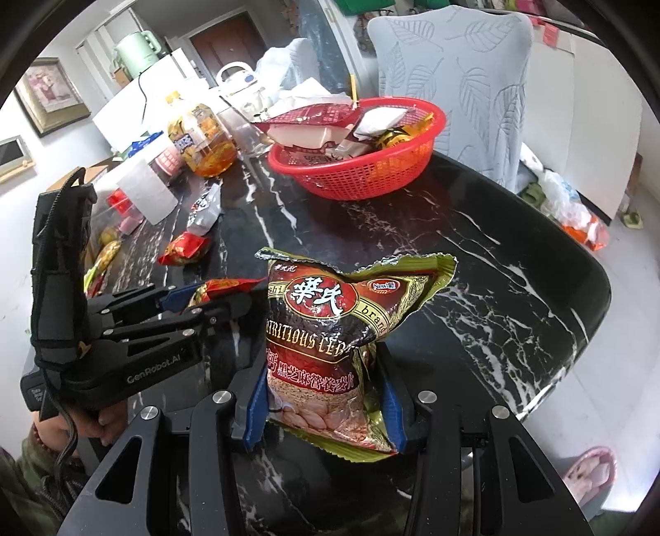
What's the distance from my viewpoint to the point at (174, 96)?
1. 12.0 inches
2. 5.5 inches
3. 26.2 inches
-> 1
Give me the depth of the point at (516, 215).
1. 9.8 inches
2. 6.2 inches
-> 2
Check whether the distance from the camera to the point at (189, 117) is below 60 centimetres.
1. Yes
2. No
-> 1
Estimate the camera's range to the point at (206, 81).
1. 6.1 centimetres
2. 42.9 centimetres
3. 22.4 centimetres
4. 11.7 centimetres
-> 2
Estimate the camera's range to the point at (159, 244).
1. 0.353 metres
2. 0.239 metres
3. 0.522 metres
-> 1
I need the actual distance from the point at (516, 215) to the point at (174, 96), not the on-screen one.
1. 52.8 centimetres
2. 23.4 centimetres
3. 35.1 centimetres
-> 1
